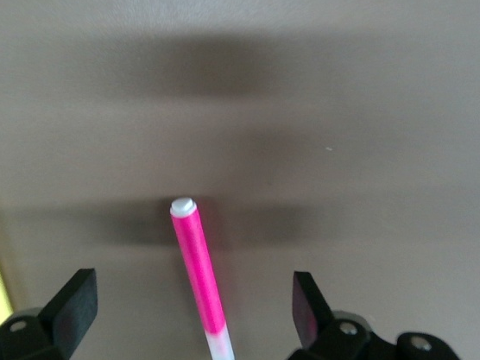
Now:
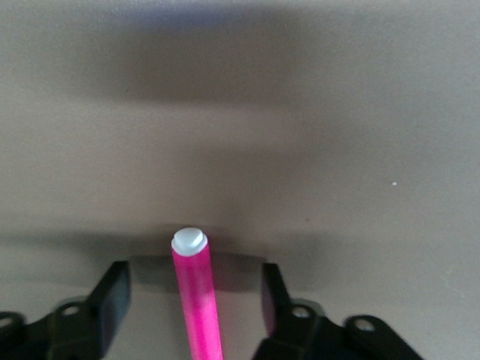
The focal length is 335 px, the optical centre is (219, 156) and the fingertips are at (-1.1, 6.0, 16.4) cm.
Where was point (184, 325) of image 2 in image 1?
[187, 275]
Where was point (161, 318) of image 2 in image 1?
[167, 269]
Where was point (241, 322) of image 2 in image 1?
[232, 269]
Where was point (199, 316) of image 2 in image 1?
[198, 266]
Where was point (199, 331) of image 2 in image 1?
[199, 279]
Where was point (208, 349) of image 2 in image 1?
[208, 293]
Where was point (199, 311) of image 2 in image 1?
[198, 262]
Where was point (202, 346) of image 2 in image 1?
[203, 291]
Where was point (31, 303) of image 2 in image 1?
[62, 262]
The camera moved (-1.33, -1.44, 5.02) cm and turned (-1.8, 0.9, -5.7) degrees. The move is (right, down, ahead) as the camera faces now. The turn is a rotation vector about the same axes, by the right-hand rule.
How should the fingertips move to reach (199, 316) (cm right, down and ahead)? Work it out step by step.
Match in image 1: (198, 266)
Lens distortion: small
Corrected for the turn = (198, 266) rotated by (1.8, -0.9, 5.7) degrees = (183, 252)
Parallax in y = 252 − 316 = -64 px
Pixels from centre = 252 − 156 = 96 px
Depth = (focal length × move down − pixels from centre × move ahead) / parallax = (335 × (-1.44) − 96 × 5.02) / (-64) = (-482.4 − 481.92) / (-64) = -964.32 / (-64) = 15.1 cm
Right of the camera = (x − centre x) × depth / focal length = (199 − 219) × 15.1 / 335 = -0.9 cm
Down from the camera = (y − centre y) × depth / focal length = (316 − 156) × 15.1 / 335 = 7.2 cm
From the fingertips = (right, down, depth) − fingertips = (-0.9, 7.2, 15.1) − (-1.1, 6.0, 16.4) = (0.2, 1.2, -1.3) cm
Between the fingers? maybe
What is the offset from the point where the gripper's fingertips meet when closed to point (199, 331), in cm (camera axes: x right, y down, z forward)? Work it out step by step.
Match in image 1: (199, 279)
Lens distortion: small
Corrected for the turn = (199, 279) rotated by (1.8, -0.9, 5.7) degrees = (182, 265)
Parallax in y = 265 − 331 = -66 px
Pixels from centre = 265 − 156 = 109 px
Depth = (focal length × move down − pixels from centre × move ahead) / parallax = (335 × (-1.44) − 109 × 5.02) / (-66) = (-482.4 − 547.18) / (-66) = -1029.58 / (-66) = 15.6 cm
Right of the camera = (x − centre x) × depth / focal length = (199 − 219) × 15.6 / 335 = -0.9 cm
Down from the camera = (y − centre y) × depth / focal length = (331 − 156) × 15.6 / 335 = 8.1 cm
From the fingertips = (right, down, depth) − fingertips = (-0.9, 8.1, 15.6) − (-1.1, 6.0, 16.4) = (0.2, 2.1, -0.8) cm
Between the fingers? no
